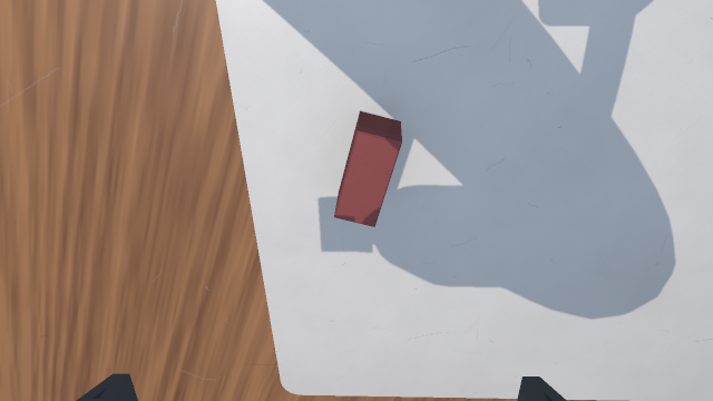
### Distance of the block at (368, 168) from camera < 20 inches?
yes

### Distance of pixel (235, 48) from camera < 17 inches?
yes

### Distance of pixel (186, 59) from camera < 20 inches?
yes

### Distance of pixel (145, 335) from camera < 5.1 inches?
no

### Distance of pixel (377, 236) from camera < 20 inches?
yes

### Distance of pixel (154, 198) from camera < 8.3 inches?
no

